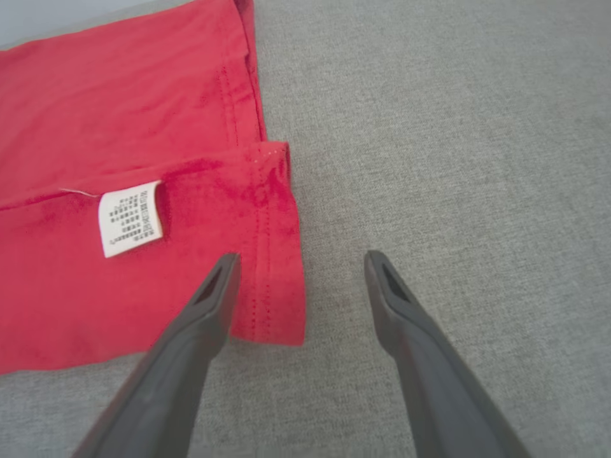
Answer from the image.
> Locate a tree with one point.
No tree in view.
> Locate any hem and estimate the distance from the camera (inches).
(262, 210), 6 inches
